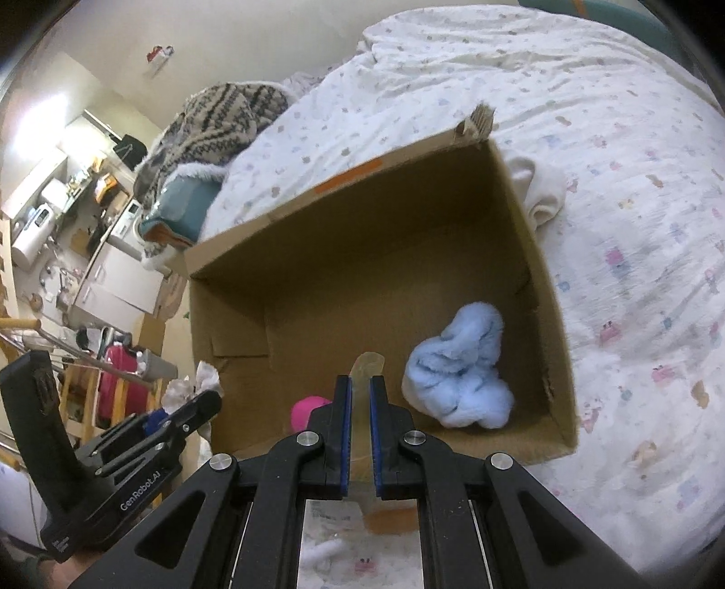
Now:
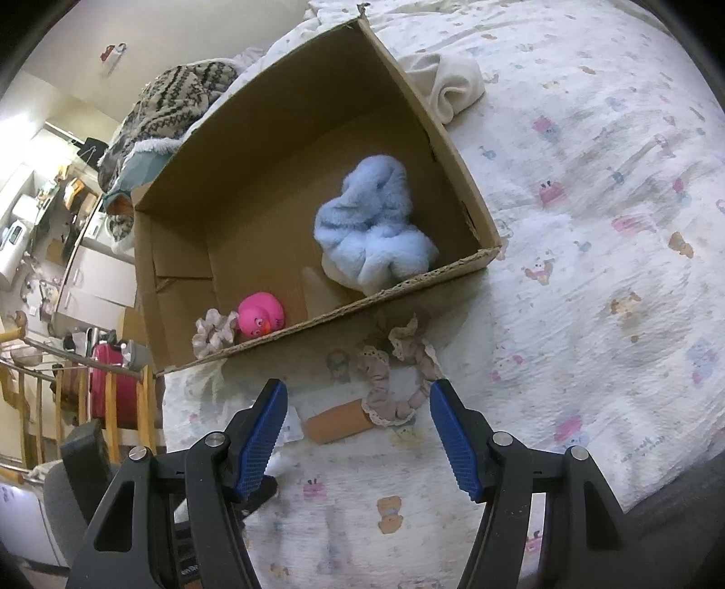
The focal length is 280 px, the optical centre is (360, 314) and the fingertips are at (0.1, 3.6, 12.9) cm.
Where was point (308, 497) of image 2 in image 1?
[359, 572]
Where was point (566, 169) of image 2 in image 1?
[627, 311]
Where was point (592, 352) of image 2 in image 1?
[610, 489]
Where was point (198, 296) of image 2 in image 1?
[255, 377]
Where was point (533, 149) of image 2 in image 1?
[602, 286]
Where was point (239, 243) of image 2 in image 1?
[304, 330]
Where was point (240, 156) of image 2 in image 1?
[317, 245]
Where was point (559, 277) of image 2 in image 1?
[601, 425]
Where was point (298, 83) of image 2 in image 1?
[401, 191]
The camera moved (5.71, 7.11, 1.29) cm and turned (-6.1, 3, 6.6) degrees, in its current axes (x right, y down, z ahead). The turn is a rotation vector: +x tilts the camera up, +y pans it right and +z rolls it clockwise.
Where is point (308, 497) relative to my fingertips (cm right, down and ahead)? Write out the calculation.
Match in image 1: (359, 572)
Lens distortion: too large to triangulate
Depth ≈ 18.7 cm
Right of the camera ≈ -4.2 cm
Down from the camera ≈ 14.8 cm
Offset = (right, down, depth) − fingertips = (-4.2, 14.8, 18.7) − (0.1, 3.6, 12.9) = (-4.3, 11.2, 5.8) cm
Would the fingertips close on that exact spot? no
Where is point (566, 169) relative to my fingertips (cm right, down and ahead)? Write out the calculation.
Match in image 1: (627, 311)
Lens distortion: too large to triangulate
Depth ≈ 15.7 cm
Right of the camera ≈ 16.8 cm
Down from the camera ≈ -11.8 cm
Offset = (right, down, depth) − fingertips = (16.8, -11.8, 15.7) − (0.1, 3.6, 12.9) = (16.7, -15.4, 2.8) cm
Would the fingertips close on that exact spot? no
